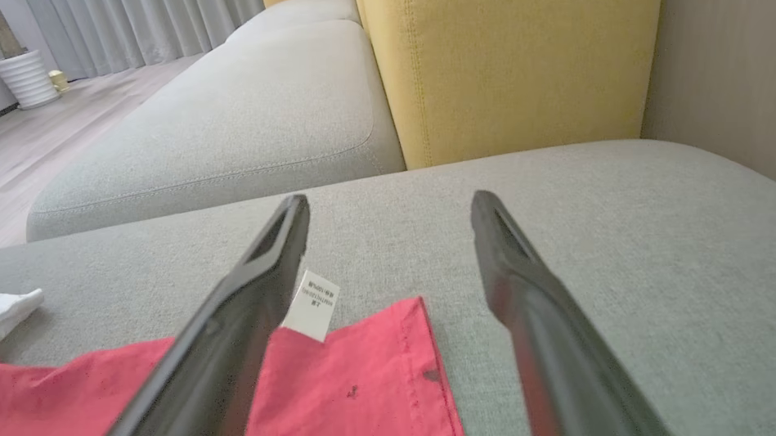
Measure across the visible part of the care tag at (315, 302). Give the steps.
Real span ≈ 3.0 cm
Endpoints: (302, 333), (325, 279)
Span in the image = √((325 - 302)² + (333 - 279)²) = 59 px
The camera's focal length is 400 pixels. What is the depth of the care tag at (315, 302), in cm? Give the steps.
Depth = focal length · real span / span in the image = 400 · 3.0 / 59 = 20.3 cm
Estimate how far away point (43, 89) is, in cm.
286.9
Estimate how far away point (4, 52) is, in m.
2.758
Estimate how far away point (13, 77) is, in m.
2.752
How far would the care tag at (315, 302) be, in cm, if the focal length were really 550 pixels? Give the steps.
Depth = focal length · real span / span in the image = 550 · 3.0 / 59 = 28.0 cm
